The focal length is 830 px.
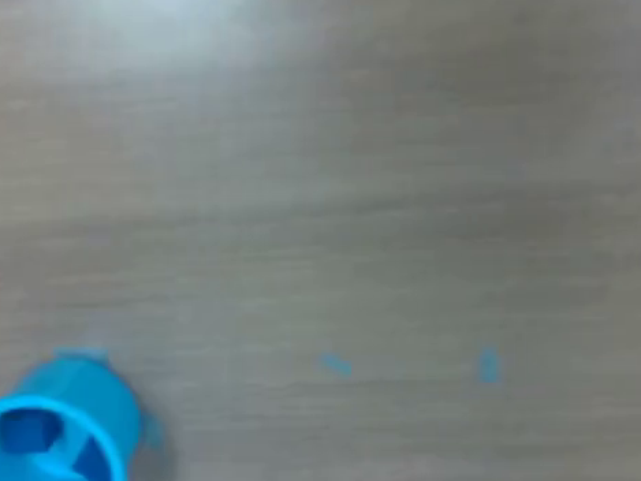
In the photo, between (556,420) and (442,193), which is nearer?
(442,193)

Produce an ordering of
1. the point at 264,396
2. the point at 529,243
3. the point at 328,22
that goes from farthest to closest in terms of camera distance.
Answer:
the point at 264,396, the point at 529,243, the point at 328,22

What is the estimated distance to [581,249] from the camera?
490 mm

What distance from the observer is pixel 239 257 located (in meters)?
0.50

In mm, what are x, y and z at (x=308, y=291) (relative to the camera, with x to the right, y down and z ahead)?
(-7, 31, 503)

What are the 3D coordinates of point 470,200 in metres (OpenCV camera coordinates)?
(0.086, -0.023, 0.484)

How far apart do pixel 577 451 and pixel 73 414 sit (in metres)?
0.31

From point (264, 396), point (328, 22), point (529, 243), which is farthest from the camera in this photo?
point (264, 396)

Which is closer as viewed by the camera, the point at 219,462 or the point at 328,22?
the point at 328,22

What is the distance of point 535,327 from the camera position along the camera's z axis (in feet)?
1.65

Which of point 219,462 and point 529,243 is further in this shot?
point 219,462

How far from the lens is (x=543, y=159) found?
1.564ft

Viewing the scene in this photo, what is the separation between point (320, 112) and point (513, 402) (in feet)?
0.70

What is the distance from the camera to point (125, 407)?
503mm

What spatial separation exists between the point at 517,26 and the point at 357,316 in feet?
0.61

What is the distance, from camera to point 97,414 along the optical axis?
1.516ft

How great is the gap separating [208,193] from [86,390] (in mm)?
136

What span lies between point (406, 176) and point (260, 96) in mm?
95

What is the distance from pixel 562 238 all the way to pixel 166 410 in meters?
0.27

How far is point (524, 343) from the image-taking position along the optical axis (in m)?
0.51

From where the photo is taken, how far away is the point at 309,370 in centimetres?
51.7

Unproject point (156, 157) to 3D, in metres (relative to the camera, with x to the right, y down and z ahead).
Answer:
(-0.095, -0.048, 0.483)

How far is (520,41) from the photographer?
46.0cm
